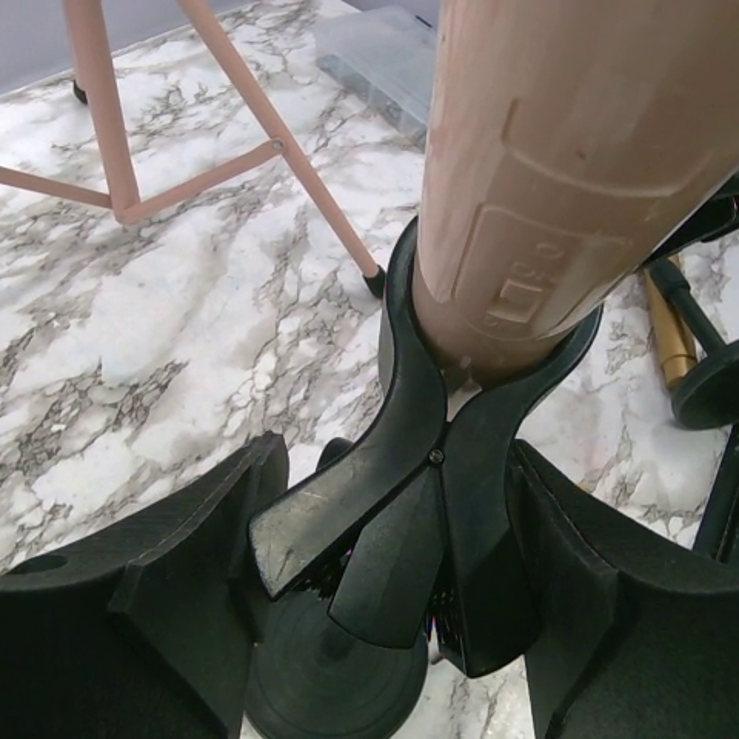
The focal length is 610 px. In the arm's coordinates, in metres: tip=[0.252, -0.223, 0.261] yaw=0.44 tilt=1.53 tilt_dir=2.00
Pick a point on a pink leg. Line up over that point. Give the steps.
Pink leg: pixel (240, 80)
Spot straight below the gripper: (391, 453)
Gap right in the picture: about -0.088 m
Gap up in the picture: about 0.287 m
Picture right, in the arm's axes = (cos(yaw), sin(yaw)) = (cos(0.44), sin(0.44)) = (0.905, 0.426)
Picture up, in the arm's axes = (-sin(yaw), cos(yaw)) = (-0.426, 0.905)
Move = gap right * picture right + gap up * picture up = -0.088 * (0.905, 0.426) + 0.287 * (-0.426, 0.905) = (-0.202, 0.222) m
New position = tip + move = (0.252, -0.223) + (-0.202, 0.222) = (0.050, -0.001) m
Distance to move = sqrt((-0.202)^2 + 0.222^2) = 0.300 m
Lined up before moving (within 0.02 m)? 0.300 >= 0.02, so no
